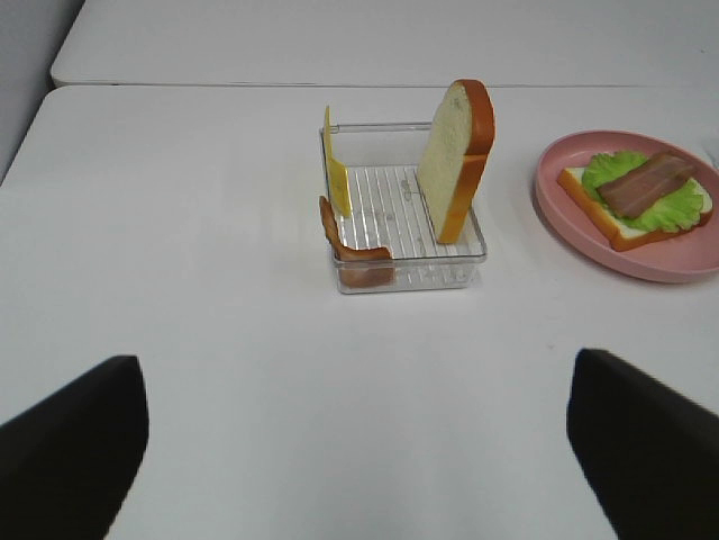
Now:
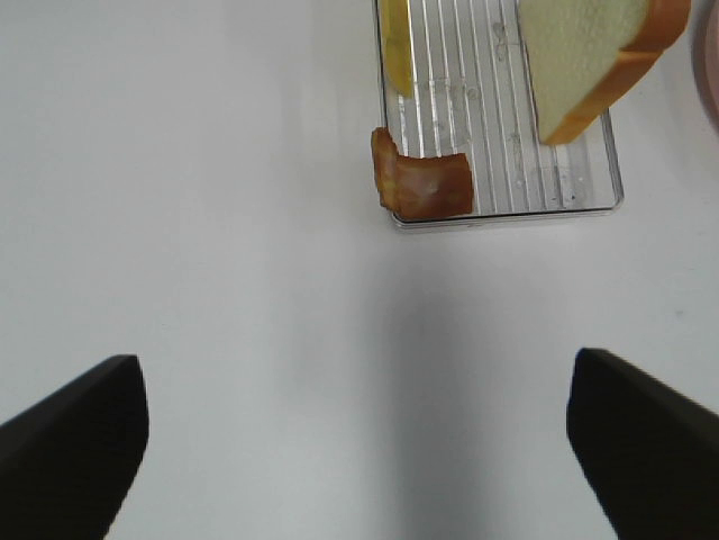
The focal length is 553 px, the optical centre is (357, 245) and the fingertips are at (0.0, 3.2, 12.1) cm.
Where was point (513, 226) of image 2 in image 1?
[423, 290]
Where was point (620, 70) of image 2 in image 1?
[467, 169]
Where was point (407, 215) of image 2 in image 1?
[347, 283]
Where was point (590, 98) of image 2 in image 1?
[456, 194]
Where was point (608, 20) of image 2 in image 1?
[457, 145]
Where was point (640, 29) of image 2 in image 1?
[471, 139]
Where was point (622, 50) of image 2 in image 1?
[465, 154]
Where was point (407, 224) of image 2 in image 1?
[348, 289]
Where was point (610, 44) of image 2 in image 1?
[459, 155]
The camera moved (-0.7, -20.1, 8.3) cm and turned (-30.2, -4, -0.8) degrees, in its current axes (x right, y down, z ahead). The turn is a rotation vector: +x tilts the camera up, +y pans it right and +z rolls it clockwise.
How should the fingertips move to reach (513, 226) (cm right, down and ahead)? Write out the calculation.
In image 1: (423, 290)
Lens distortion: small
With the camera's turn undone = (423, 290) rotated by (30.2, 4, 0.8) degrees = (474, -19)
Parallax in y = -19 - 226 = -245 px
Pixels from centre = -19 - 245 = -264 px
Depth = (focal length * move down - pixels from centre * move ahead) / parallax = (553 * (-20.1) - (-264) * 8.3) / (-245) = (-11115.3 - (-2191.2)) / (-245) = -8924.1 / (-245) = 36.4 cm
Right of the camera = (x - centre x) * depth / focal length = (513 - 357) * 36.4 / 553 = 10.3 cm
Down from the camera = (y - centre y) * depth / focal length = (226 - 245) * 36.4 / 553 = -1.3 cm
Offset = (right, down, depth) - fingertips = (10.3, -1.3, 36.4) - (0.0, 3.2, 12.1) = (10.3, -4.5, 24.3) cm
Between the fingers? no
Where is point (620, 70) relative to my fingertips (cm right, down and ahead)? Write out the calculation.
In image 1: (467, 169)
Lens distortion: small
With the camera's turn undone = (467, 169) rotated by (30.2, 4, 0.8) degrees = (547, -191)
Parallax in y = -191 - 70 = -261 px
Pixels from centre = -191 - 245 = -436 px
Depth = (focal length * move down - pixels from centre * move ahead) / parallax = (553 * (-20.1) - (-436) * 8.3) / (-261) = (-11115.3 - (-3618.8)) / (-261) = -7496.5 / (-261) = 28.7 cm
Right of the camera ≈ 13.5 cm
Down from the camera ≈ -9.0 cm
Offset = (right, down, depth) - fingertips = (13.5, -9.0, 28.7) - (0.0, 3.2, 12.1) = (13.5, -12.2, 16.6) cm
Between the fingers? no
